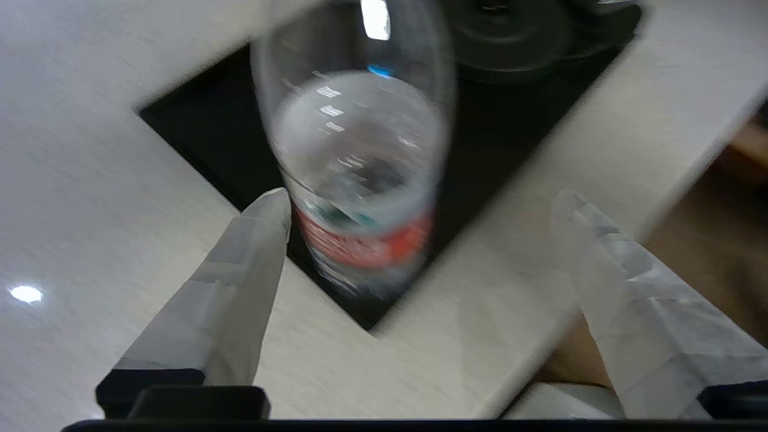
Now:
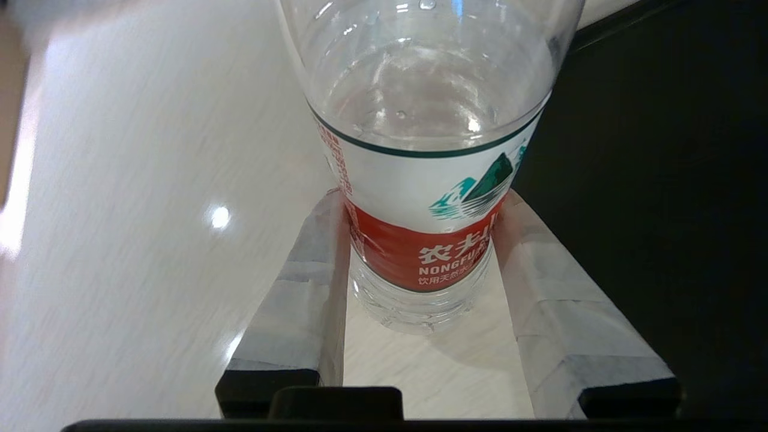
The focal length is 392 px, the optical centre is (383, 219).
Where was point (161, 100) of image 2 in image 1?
out of view
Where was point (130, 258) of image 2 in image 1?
out of view
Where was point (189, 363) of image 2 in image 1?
out of view
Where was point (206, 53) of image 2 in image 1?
out of view
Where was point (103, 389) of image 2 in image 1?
out of view
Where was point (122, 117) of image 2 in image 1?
out of view
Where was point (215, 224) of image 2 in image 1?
out of view
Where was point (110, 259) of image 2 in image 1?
out of view
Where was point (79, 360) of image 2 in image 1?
out of view
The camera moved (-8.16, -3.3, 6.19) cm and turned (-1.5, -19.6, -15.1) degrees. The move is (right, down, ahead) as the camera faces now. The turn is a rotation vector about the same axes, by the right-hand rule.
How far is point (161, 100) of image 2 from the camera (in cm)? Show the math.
Same point in image 1: out of view, so can't triangulate
Depth ≈ 39.2 cm
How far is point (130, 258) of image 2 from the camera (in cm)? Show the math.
Same point in image 1: out of view, so can't triangulate
Depth ≈ 30.2 cm
